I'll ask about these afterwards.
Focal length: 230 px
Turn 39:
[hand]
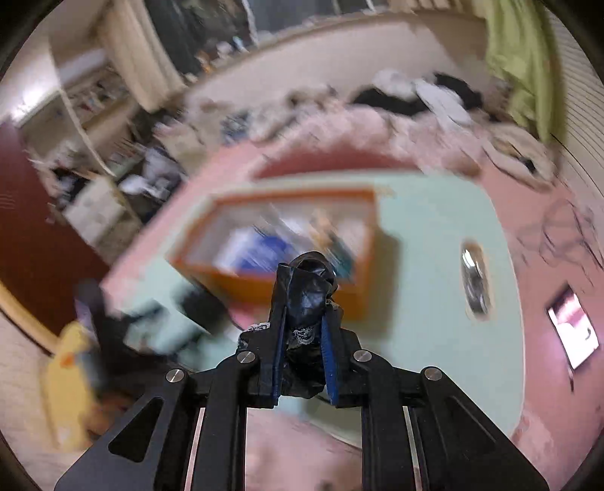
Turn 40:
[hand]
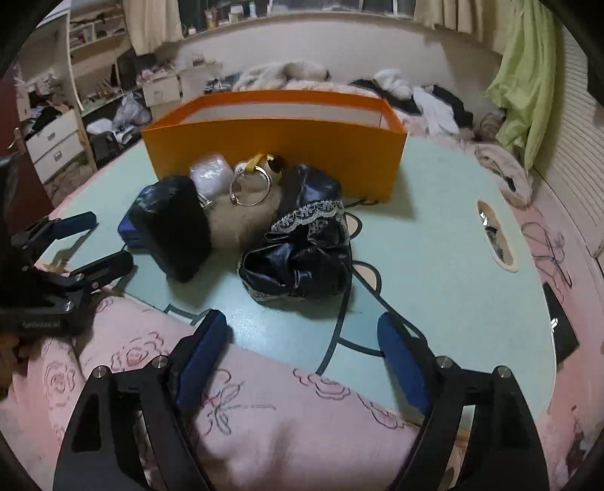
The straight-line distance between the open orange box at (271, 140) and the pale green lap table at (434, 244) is 0.183 metres.
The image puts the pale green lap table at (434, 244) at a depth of 0.201 metres.
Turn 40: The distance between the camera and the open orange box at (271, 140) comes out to 0.195 metres.
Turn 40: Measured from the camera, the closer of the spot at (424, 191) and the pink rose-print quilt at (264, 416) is the pink rose-print quilt at (264, 416).
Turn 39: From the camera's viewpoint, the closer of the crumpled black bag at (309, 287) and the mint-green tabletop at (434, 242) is the crumpled black bag.
